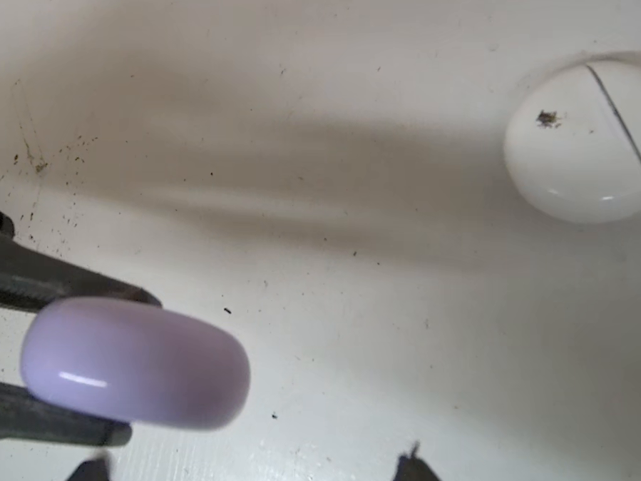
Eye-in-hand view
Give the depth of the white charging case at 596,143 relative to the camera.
About 6.4 inches.

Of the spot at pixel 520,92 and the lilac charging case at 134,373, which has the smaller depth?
The lilac charging case at 134,373.

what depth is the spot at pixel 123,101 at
About 11.0 inches.

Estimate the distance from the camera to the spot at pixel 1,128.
About 13.0 inches.

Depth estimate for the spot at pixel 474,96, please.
About 7.9 inches.

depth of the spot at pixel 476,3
About 8.1 inches.

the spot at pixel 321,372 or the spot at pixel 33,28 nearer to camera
The spot at pixel 321,372.

